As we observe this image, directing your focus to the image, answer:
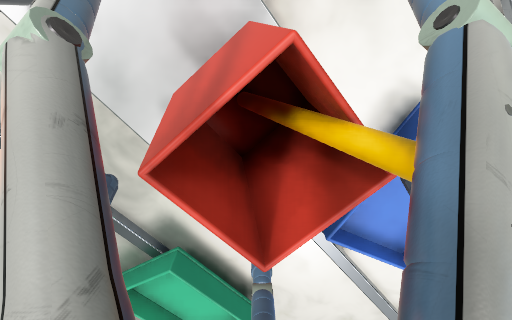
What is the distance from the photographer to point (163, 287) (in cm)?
37.3

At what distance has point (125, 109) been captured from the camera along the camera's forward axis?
23.0 cm

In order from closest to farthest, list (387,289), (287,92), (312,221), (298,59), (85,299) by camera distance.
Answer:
1. (85,299)
2. (298,59)
3. (312,221)
4. (287,92)
5. (387,289)

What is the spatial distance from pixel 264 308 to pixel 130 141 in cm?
19.3

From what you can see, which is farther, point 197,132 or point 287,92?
point 287,92

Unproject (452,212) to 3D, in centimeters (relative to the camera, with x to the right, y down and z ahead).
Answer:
(2.8, 0.7, 4.2)

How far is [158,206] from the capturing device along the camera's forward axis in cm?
32.0

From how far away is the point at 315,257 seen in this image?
0.368m

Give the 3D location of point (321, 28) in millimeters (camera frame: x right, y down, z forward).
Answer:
(51, -102, 232)

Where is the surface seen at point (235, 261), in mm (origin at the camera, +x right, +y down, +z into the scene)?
(-25, 125, 368)

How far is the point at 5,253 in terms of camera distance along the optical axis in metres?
0.040

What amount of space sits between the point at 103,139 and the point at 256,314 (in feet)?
0.684

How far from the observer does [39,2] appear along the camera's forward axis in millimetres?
69

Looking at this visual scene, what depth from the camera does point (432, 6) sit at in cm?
7.1

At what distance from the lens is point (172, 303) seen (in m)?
0.396

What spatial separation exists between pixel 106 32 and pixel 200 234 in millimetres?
225

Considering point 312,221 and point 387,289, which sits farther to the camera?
point 387,289

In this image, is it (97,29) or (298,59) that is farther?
(97,29)

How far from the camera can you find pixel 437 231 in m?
0.042

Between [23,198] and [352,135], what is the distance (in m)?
0.080

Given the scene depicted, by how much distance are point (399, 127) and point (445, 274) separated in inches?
10.34

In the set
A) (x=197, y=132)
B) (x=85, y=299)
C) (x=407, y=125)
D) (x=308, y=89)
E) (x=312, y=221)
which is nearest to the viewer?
(x=85, y=299)

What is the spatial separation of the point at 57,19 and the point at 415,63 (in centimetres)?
25.8
